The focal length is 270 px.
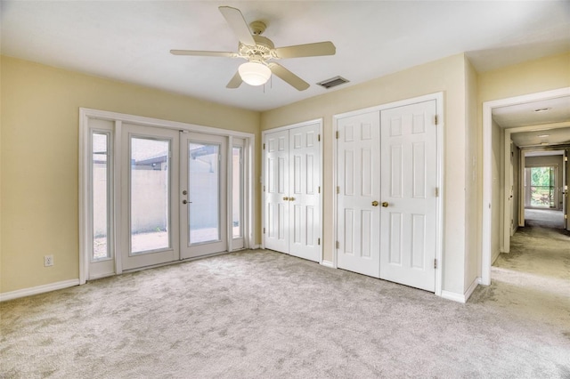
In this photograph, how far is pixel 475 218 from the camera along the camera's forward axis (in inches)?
121

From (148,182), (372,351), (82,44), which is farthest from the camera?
(148,182)

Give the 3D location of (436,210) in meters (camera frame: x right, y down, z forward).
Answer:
(1.63, 0.22, 2.86)

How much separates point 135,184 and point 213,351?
2.68 meters

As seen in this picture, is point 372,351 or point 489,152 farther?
point 489,152

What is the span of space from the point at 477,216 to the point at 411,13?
242 cm

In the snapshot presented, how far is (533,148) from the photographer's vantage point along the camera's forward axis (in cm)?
729

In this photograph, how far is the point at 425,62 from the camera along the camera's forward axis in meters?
2.88

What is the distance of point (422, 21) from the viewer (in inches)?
84.1

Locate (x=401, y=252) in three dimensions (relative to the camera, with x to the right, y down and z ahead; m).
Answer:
(1.37, 0.74, 3.14)

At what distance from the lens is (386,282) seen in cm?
321

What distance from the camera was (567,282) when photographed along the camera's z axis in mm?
3174

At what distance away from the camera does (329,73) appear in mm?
3172

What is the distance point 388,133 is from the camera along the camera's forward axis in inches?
127

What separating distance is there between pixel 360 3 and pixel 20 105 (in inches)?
136

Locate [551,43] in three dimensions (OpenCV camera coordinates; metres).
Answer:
(2.44, -1.34, 2.44)

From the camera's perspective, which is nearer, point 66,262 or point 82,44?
point 82,44

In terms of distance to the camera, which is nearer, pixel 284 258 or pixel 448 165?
pixel 448 165

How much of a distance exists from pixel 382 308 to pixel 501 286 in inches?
66.2

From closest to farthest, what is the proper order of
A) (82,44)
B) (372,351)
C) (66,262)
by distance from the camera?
(372,351) → (82,44) → (66,262)

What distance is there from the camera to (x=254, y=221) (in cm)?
489

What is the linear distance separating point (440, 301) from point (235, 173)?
3.52 metres

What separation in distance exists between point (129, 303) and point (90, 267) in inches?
44.7
